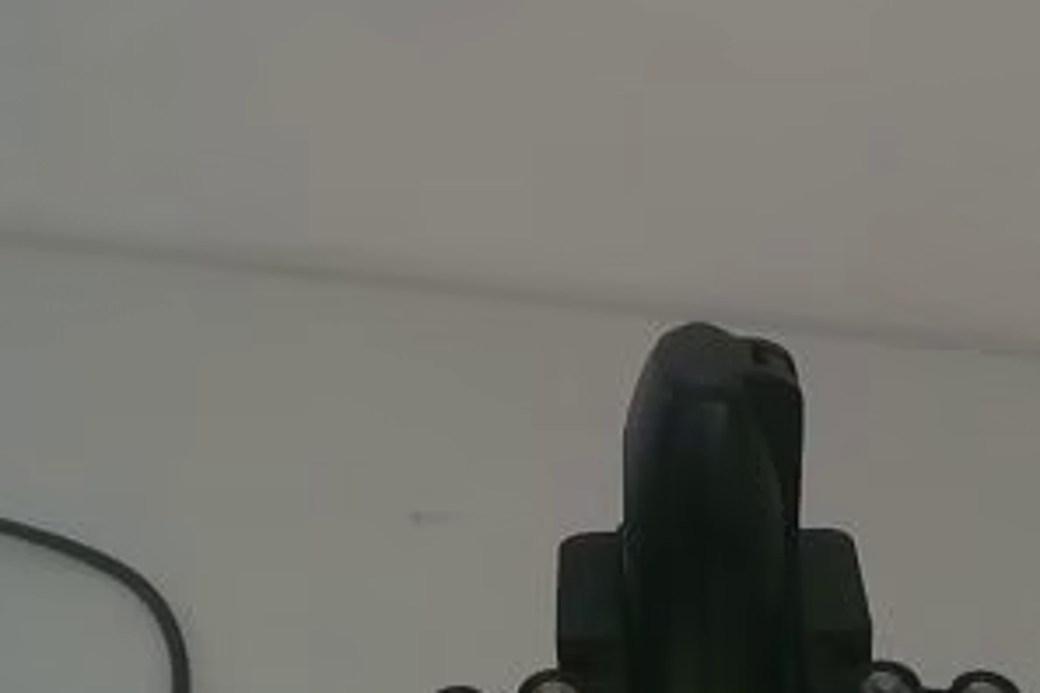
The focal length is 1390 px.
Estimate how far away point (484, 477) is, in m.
0.47
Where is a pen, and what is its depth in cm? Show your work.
Location: (712, 453)
Endpoints: (624, 592), (799, 595)
Span in the image = √((799 - 624)² + (595 - 592)²) = 175 px
Actual span ≈ 1.9 cm
Depth = focal length × actual span / span in the image = 1390 × 1.9 / 175 = 15.1 cm
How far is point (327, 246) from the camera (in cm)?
59.8
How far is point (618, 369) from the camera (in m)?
0.54
